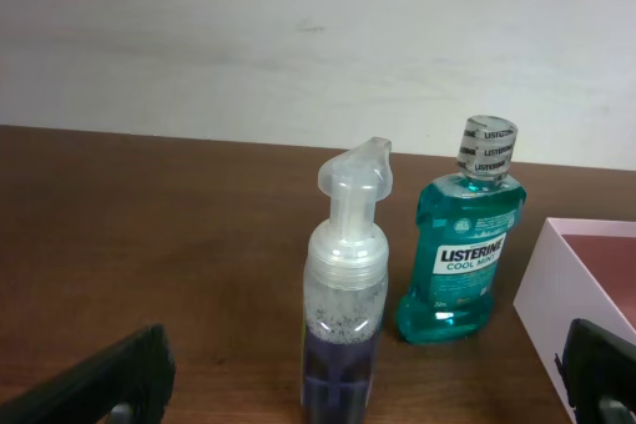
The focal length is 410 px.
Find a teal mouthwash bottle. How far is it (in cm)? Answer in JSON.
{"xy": [472, 200], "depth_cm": 24.7}
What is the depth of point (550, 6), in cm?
53.8
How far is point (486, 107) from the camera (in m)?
0.603
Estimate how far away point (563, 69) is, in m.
0.580
